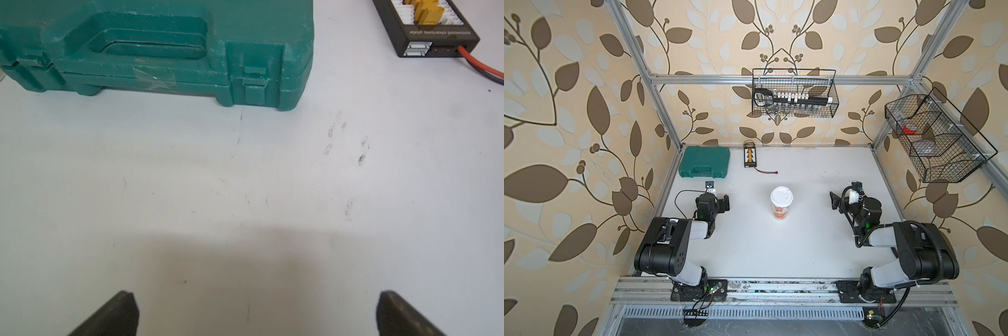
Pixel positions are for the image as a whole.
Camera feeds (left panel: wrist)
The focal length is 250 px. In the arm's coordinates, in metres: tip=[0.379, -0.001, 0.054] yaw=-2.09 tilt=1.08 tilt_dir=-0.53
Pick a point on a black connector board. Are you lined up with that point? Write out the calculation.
Black connector board: pixel (421, 9)
Going straight down, the gripper lands at: (255, 314)
Offset right in the image ≈ 0.158 m
Offset up in the image ≈ 0.233 m
Image right, in the arm's axes = (cos(yaw), sin(yaw)) = (cos(-2.09), sin(-2.09)) = (-0.496, -0.868)
Image up, in the arm's axes = (-sin(yaw), cos(yaw)) = (0.868, -0.496)
Move = offset right * image right + offset up * image up = 0.158 * (-0.496, -0.868) + 0.233 * (0.868, -0.496) = (0.124, -0.253) m
Target = tip + move = (0.379, -0.001) + (0.124, -0.253) = (0.503, -0.254) m
Distance to move = sqrt(0.124^2 + (-0.253)^2) = 0.282 m
Lined up (within 0.02 m)? 0.282 >= 0.02, so no
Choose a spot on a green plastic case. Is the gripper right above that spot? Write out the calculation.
Green plastic case: pixel (149, 24)
Going straight down, the gripper lands at: (255, 314)
Offset right in the image ≈ -0.083 m
Offset up in the image ≈ 0.180 m
Image right, in the arm's axes = (cos(yaw), sin(yaw)) = (cos(-2.09), sin(-2.09)) = (-0.496, -0.868)
Image up, in the arm's axes = (-sin(yaw), cos(yaw)) = (0.868, -0.496)
Move = offset right * image right + offset up * image up = -0.083 * (-0.496, -0.868) + 0.180 * (0.868, -0.496) = (0.197, -0.017) m
Target = tip + move = (0.379, -0.001) + (0.197, -0.017) = (0.576, -0.018) m
Distance to move = sqrt(0.197^2 + (-0.017)^2) = 0.198 m
Lined up (within 0.02 m)? 0.198 >= 0.02, so no
